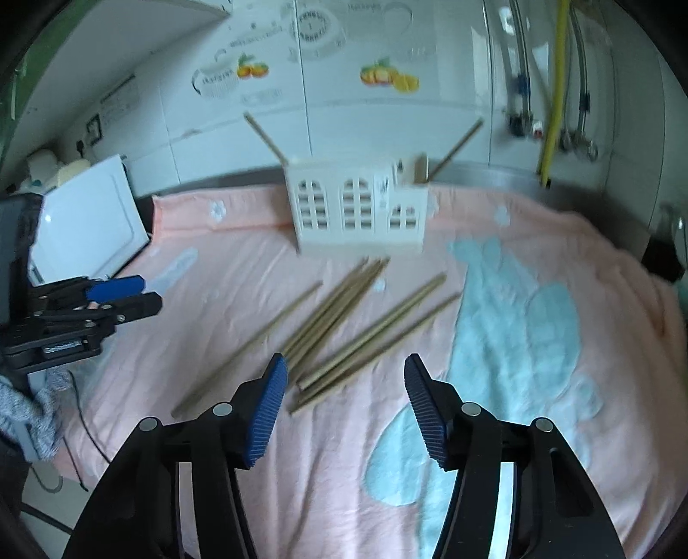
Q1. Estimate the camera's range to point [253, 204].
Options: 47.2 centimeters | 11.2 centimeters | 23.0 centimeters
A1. 47.2 centimeters

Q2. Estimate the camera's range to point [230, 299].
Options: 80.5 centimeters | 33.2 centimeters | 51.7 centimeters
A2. 33.2 centimeters

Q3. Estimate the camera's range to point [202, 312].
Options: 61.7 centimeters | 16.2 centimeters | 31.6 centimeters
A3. 31.6 centimeters

